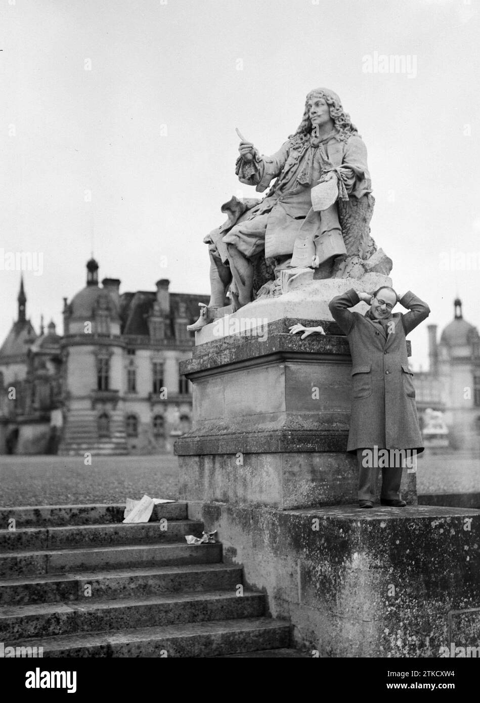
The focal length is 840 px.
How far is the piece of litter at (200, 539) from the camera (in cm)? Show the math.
Edges: (185, 540), (216, 536)
Actual span: about 26.4 cm
Span in the image = sqrt((216 - 185)^2 + (540 - 536)^2) = 31 px
Distance from the camera = focal length * actual span / span in the image = 840 * 26.4 / 31 = 715.4 cm
